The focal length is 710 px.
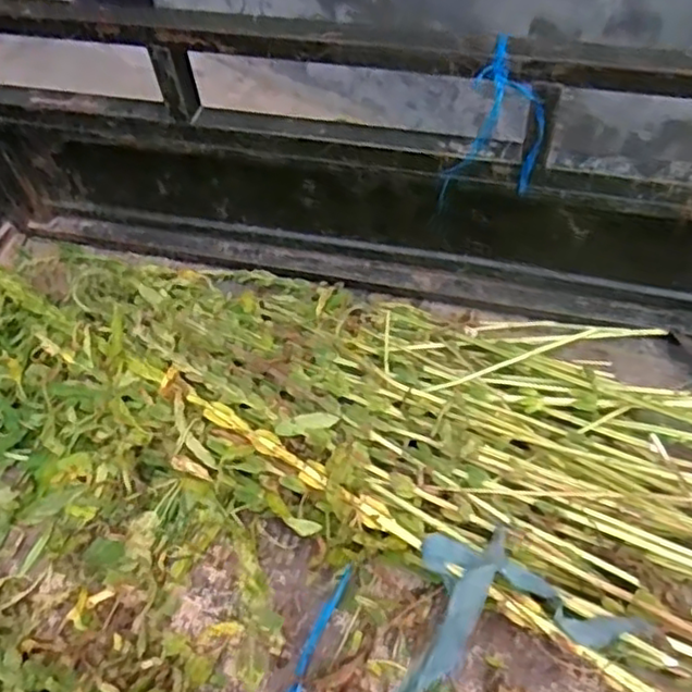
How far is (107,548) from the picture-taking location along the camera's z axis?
0.871 m

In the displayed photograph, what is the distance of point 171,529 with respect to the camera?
2.868ft

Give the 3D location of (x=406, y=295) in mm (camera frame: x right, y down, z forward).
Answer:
(91, -77, 1069)

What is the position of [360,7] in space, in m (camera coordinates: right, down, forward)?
(0.039, -0.891, 1.858)

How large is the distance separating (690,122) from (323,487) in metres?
1.249

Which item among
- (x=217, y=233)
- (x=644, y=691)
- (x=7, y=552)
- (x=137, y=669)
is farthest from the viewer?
(x=217, y=233)

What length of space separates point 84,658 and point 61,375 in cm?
35.4

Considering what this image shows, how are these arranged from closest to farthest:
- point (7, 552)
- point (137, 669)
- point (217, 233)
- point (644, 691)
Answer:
1. point (644, 691)
2. point (137, 669)
3. point (7, 552)
4. point (217, 233)

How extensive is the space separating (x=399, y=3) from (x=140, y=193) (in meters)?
1.076

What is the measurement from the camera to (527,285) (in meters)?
1.007

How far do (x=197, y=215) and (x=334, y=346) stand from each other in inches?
13.31

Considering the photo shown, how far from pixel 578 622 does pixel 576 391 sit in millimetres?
274

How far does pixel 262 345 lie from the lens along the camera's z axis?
0.942 metres

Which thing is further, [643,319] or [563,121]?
[563,121]

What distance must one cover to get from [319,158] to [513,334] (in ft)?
1.185

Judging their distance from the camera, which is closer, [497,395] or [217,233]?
[497,395]

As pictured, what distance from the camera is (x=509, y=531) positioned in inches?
30.43

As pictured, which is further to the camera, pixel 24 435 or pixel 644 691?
pixel 24 435

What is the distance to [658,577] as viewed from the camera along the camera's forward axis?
30.32 inches

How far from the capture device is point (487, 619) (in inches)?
31.44

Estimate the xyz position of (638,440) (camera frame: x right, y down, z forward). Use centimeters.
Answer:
(35.5, 11.4, 85.9)

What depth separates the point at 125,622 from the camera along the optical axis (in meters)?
0.814

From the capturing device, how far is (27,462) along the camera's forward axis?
36.63 inches
